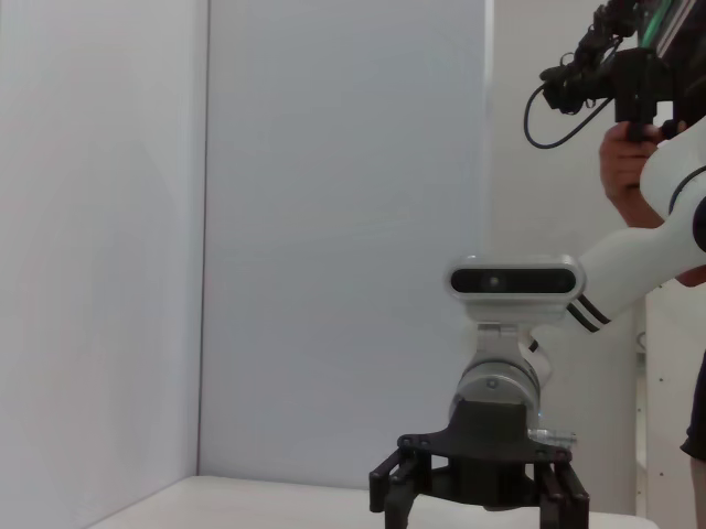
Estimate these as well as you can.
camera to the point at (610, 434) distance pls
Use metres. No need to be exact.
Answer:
1.7
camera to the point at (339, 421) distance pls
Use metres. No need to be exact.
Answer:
0.9
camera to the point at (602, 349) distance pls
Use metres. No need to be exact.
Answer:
1.7
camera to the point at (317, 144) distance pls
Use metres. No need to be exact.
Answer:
0.9
